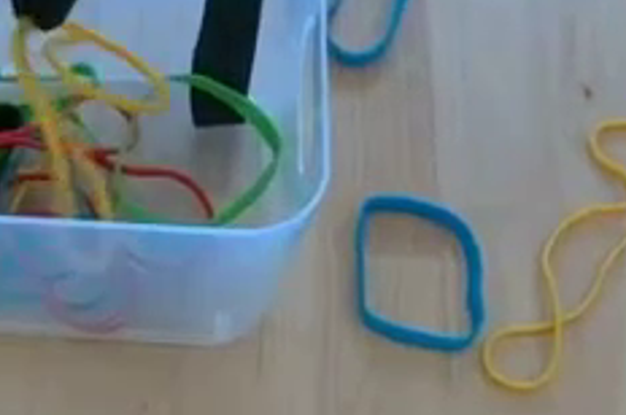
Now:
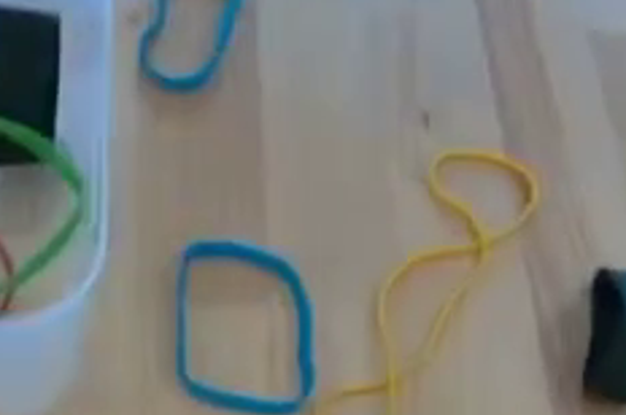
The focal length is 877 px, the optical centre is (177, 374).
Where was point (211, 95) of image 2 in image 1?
[385, 69]
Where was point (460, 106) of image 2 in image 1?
[619, 81]
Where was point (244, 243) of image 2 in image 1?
[418, 199]
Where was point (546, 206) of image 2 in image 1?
out of view
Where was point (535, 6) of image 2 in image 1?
out of view
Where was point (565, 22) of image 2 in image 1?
out of view
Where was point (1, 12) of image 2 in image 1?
out of view
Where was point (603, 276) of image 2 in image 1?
out of view
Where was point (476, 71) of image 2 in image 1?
out of view
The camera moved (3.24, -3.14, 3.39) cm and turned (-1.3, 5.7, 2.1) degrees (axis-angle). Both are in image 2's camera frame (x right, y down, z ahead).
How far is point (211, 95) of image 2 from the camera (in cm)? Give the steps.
In image 1: (385, 69)
Lens distortion: small
Corrected for the turn = (385, 69) rotated by (1.3, -5.7, -2.1) degrees = (285, 46)
Disparity in x = 285 - 211 = 74 px
Pixels from centre = 285 - 177 = 108 px
Depth = (focal length * move right - pixels from centre * move ahead) / disparity = (877 * 3.24 - 108 * 3.39) / 74 = (2841.48 - 366.12) / 74 = 2475.36 / 74 = 33.5 cm
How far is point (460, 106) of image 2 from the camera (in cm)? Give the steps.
In image 1: (619, 81)
Lens distortion: small
Corrected for the turn = (619, 81) rotated by (1.3, -5.7, -2.1) degrees = (507, 58)
Disparity in y = 58 - 106 = -48 px
Pixels from centre = 58 - 374 = -316 px
Depth = (focal length * move down - pixels from centre * move ahead) / disparity = (877 * (-3.14) - (-316) * 3.39) / (-48) = (-2753.78 - (-1071.24)) / (-48) = -1682.54 / (-48) = 35.1 cm
